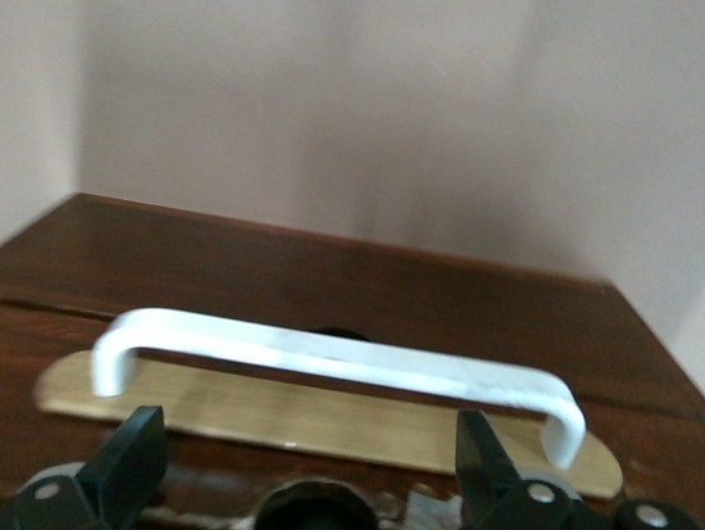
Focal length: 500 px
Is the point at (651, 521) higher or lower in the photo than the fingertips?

Lower.

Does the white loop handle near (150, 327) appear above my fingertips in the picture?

Yes.

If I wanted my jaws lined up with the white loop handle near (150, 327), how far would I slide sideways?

Left 50 mm.

